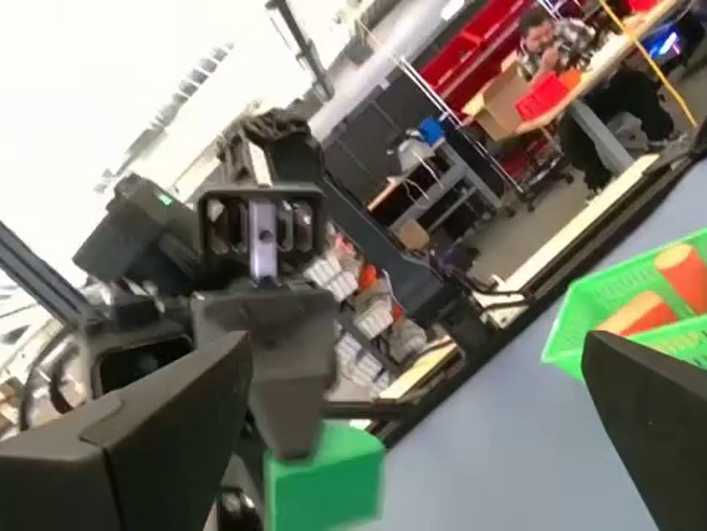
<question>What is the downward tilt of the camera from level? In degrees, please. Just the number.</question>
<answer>6</answer>
